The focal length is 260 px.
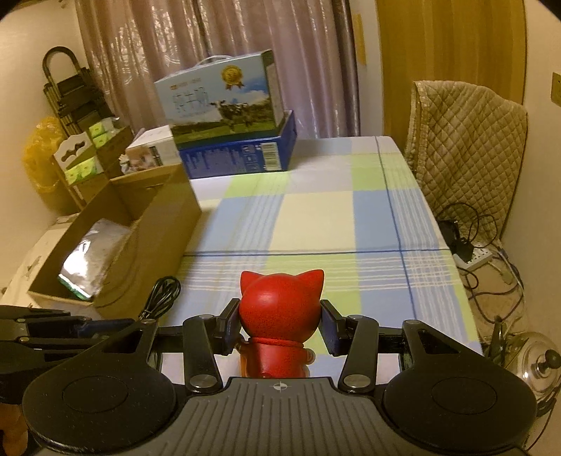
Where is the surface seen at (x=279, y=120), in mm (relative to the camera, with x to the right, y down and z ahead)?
(1, -296, 590)

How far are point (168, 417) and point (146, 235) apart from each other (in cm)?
36.6

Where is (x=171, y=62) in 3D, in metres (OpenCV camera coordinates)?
(-0.698, -1.164, 1.300)

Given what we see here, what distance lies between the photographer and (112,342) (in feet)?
0.221

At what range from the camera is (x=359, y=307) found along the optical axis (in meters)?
0.339

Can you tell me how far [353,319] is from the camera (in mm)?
95

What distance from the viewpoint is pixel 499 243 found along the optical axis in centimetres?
70.3

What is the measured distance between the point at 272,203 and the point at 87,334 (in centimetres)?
43.8

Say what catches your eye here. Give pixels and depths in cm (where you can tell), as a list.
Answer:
- glass lid (536,358)
- quilted chair (466,147): 58.5 cm
- cable (161,295)
- red cat figurine (281,312): 11.4 cm

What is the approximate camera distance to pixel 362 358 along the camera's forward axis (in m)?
0.067

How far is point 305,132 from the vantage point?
154.5cm

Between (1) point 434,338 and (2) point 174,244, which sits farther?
(2) point 174,244

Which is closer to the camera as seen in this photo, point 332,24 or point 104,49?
point 332,24

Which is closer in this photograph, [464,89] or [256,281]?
[256,281]

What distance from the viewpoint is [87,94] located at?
4.522ft

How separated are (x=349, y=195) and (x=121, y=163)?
1.195 m

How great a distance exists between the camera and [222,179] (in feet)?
2.148

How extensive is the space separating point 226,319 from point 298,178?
52.5 cm
